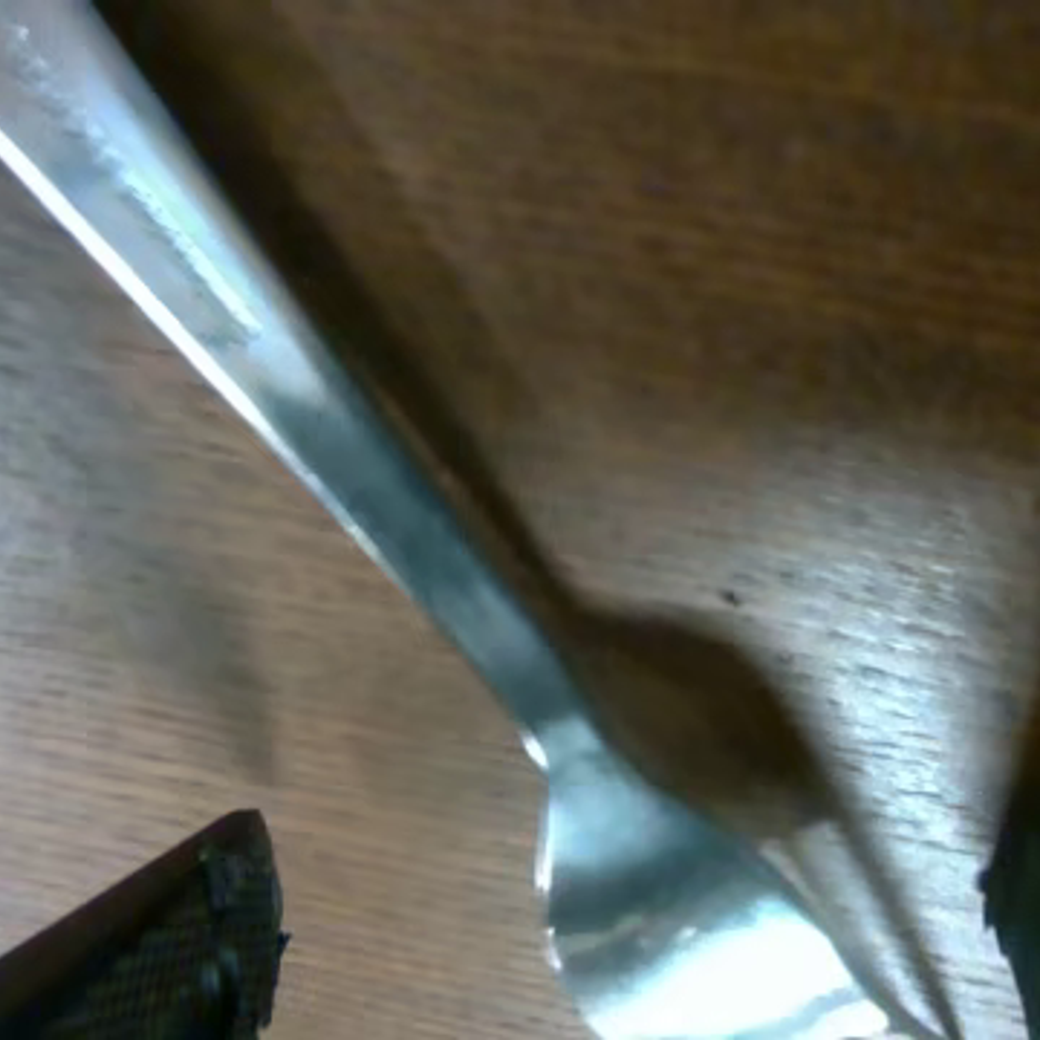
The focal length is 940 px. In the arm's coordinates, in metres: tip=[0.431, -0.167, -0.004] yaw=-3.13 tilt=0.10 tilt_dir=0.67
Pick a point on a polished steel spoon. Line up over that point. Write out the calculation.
Polished steel spoon: at (694, 954)
Spot straight below the gripper: (633, 843)
Offset right in the image: about 0.007 m
Offset up in the image: about -0.014 m
Image right, in the arm's axes = (cos(yaw), sin(yaw)) = (cos(-3.13), sin(-3.13)) = (-1.000, -0.012)
Image up, in the arm's axes = (-sin(yaw), cos(yaw)) = (0.012, -1.000)
Move = offset right * image right + offset up * image up = 0.007 * (-1.000, -0.012) + (-0.014) * (0.012, -1.000) = (-0.007, 0.014) m
New position = tip + move = (0.431, -0.167) + (-0.007, 0.014) = (0.424, -0.153) m
Length of the move = sqrt((-0.007)^2 + 0.014^2) = 0.016 m
Lined up before the move (within 0.02 m)? 0.016 < 0.02, so yes
